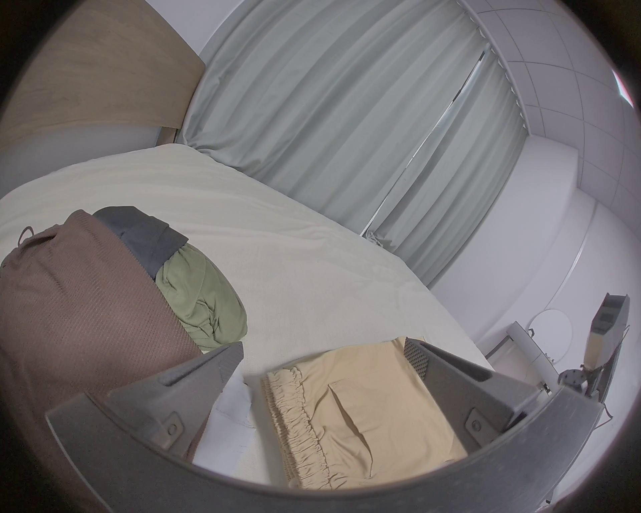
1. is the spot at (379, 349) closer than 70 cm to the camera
Yes
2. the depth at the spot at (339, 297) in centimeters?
40.1 cm
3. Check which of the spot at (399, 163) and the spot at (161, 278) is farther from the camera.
The spot at (399, 163)
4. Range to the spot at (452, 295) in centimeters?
169.3 cm
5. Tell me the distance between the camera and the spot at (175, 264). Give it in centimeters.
17.0 cm
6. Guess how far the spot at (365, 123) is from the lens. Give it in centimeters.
90.3 cm
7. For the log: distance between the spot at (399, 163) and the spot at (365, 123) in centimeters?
38.0 cm
